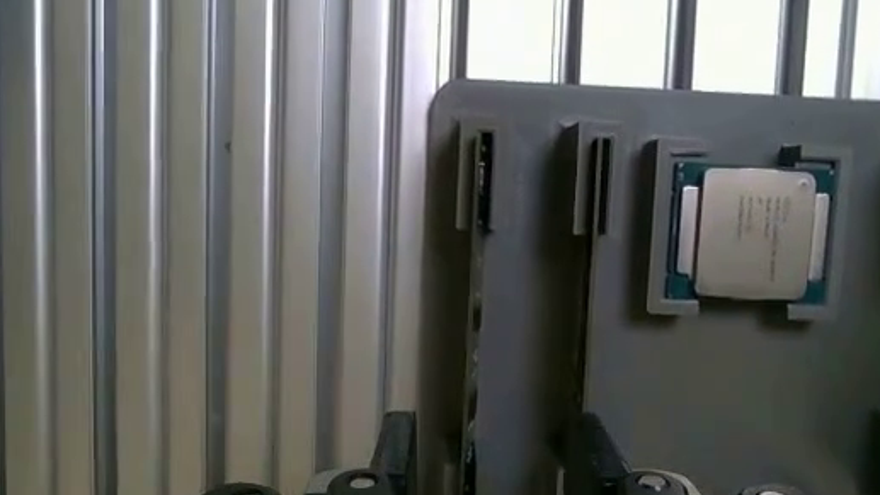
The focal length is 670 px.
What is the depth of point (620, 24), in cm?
23.4
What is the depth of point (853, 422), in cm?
23.7
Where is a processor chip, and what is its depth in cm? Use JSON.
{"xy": [754, 237], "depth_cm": 21.7}
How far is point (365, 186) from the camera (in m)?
0.237
